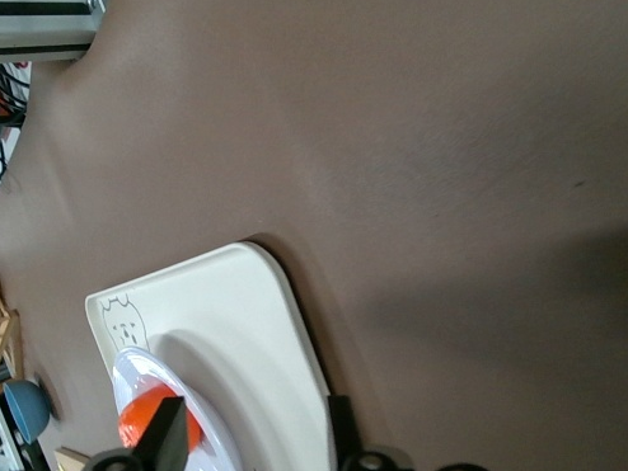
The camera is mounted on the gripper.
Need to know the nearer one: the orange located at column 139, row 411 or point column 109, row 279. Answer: the orange located at column 139, row 411
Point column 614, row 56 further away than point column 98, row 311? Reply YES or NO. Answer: NO
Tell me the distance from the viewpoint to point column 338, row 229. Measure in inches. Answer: roughly 10.3 inches
